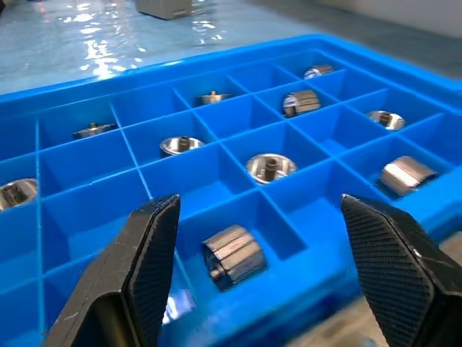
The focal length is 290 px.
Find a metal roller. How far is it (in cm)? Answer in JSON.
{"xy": [233, 254], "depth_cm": 13.6}
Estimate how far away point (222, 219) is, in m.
0.158
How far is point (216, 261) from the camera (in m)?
0.137
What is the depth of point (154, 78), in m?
0.250
